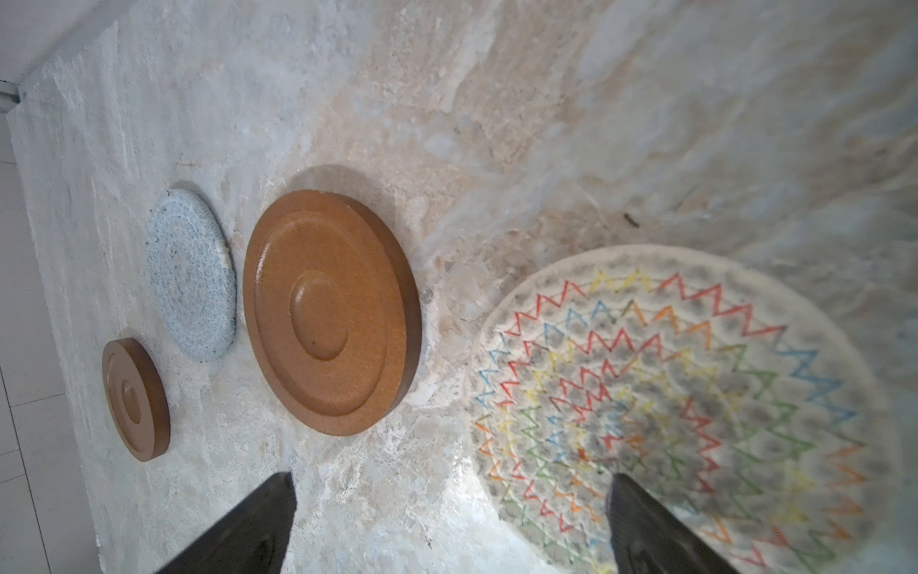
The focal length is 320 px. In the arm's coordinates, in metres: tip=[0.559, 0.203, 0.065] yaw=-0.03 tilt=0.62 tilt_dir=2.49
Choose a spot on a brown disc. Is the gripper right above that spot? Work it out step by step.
Brown disc: at (330, 292)
Spot straight below the gripper: (479, 445)
Offset right in the picture ≈ -0.076 m
Offset up in the picture ≈ 0.051 m
Picture right, in the arm's axes = (cos(yaw), sin(yaw)) = (cos(-0.03), sin(-0.03)) = (1.000, -0.030)
Picture up, in the arm's axes = (-sin(yaw), cos(yaw)) = (0.030, 1.000)
Move = offset right * picture right + offset up * picture up = -0.076 * (1.000, -0.030) + 0.051 * (0.030, 1.000) = (-0.074, 0.053) m
Target = tip + move = (0.559, 0.203) + (-0.074, 0.053) = (0.485, 0.256) m
Distance to move = sqrt((-0.074)^2 + 0.053^2) = 0.091 m
Lined up (within 0.02 m)? 0.091 >= 0.02, so no
